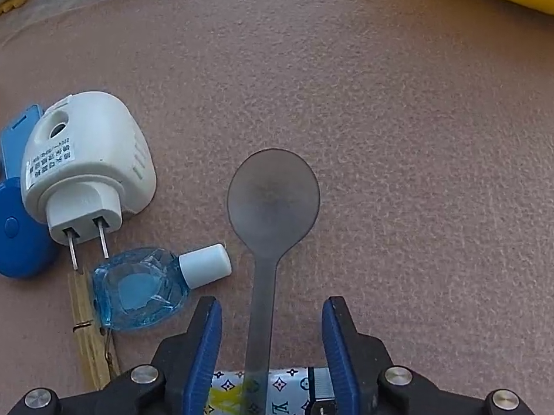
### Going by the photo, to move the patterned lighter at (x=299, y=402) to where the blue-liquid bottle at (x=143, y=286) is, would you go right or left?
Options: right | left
left

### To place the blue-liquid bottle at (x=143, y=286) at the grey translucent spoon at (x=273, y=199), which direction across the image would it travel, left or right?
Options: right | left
right

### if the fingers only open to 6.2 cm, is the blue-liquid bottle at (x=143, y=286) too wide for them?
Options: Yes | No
No

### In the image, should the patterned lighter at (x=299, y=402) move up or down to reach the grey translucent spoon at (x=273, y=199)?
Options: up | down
up

